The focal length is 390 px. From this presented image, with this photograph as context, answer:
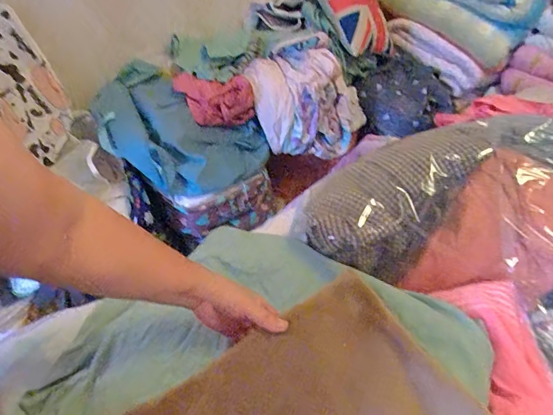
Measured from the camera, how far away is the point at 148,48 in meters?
1.298

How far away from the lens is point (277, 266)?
0.593 metres

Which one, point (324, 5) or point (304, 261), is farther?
point (324, 5)

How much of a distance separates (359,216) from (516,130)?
0.309 m

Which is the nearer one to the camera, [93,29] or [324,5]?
[93,29]

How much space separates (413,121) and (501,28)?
0.576 metres

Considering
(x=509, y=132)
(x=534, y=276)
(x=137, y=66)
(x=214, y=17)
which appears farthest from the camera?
(x=214, y=17)

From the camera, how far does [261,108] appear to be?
1.268m

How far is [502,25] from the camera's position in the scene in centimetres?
161.0

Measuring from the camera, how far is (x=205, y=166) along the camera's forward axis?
112.7 cm

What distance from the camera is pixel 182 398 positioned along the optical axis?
419 millimetres

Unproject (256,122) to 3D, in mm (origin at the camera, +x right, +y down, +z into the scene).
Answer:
(-68, -283, 1292)

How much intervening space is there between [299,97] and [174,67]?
425 mm

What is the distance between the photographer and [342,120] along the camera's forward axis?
4.742 feet

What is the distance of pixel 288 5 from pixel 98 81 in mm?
762

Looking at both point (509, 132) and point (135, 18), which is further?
point (135, 18)

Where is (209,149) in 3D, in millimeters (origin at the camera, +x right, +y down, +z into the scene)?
(-201, -175, 1172)

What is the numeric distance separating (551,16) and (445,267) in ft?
5.008

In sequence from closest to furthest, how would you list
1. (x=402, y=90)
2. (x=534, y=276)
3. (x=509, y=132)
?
(x=534, y=276) < (x=509, y=132) < (x=402, y=90)

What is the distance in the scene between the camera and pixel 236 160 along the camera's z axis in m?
1.256

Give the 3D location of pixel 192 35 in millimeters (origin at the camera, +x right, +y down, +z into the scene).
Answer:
(-293, -601, 1360)

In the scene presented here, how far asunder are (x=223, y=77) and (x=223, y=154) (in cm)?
24.3

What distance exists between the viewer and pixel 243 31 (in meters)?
1.431
